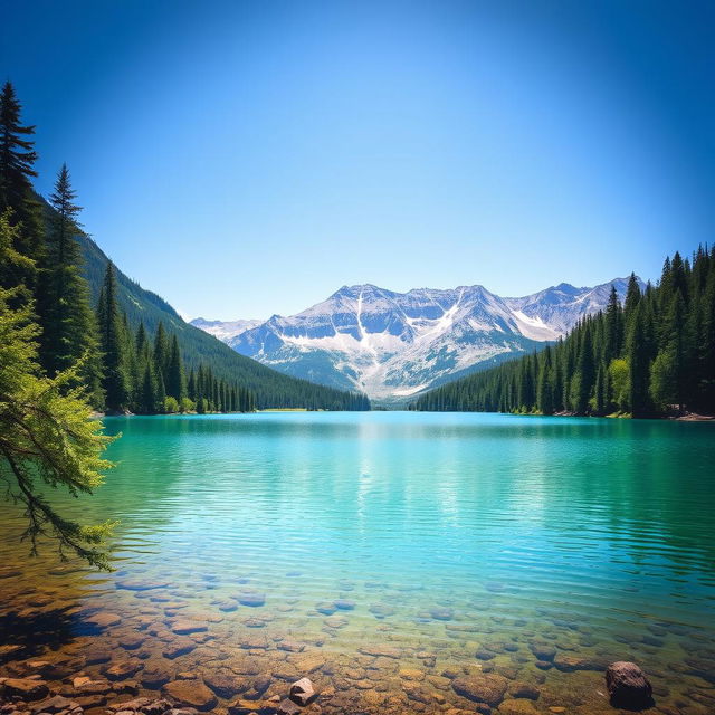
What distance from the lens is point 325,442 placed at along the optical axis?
6838 cm

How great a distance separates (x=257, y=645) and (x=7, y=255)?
31.5 ft

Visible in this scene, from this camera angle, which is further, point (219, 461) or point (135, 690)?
point (219, 461)

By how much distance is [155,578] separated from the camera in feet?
44.4

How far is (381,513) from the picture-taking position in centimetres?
2358

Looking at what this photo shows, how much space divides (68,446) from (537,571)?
1328 cm

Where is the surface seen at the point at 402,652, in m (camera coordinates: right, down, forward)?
(0.87, 5.70, 9.38)

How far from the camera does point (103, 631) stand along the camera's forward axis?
9961 millimetres

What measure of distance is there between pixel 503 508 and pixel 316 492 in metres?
11.1

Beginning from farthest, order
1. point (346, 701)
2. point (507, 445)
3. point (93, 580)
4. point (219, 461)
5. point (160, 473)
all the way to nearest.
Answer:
point (507, 445), point (219, 461), point (160, 473), point (93, 580), point (346, 701)

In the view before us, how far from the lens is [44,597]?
38.4ft

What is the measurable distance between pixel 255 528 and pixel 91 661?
11.4 metres

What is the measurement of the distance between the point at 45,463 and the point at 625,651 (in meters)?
12.2

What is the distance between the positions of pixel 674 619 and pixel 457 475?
25.3m

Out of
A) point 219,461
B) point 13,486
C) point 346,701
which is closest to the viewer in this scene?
point 346,701

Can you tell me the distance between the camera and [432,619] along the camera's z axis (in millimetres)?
11094

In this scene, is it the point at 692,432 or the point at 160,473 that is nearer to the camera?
the point at 160,473

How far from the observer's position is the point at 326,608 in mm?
11656

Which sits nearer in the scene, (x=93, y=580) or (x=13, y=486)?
(x=93, y=580)

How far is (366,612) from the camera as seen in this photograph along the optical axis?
11.4 m

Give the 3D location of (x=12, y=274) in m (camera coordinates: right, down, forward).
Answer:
(-30.05, -7.26, 42.41)

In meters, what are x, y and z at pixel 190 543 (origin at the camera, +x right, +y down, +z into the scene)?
(-5.98, 6.66, 17.42)

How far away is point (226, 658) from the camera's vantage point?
9.00m
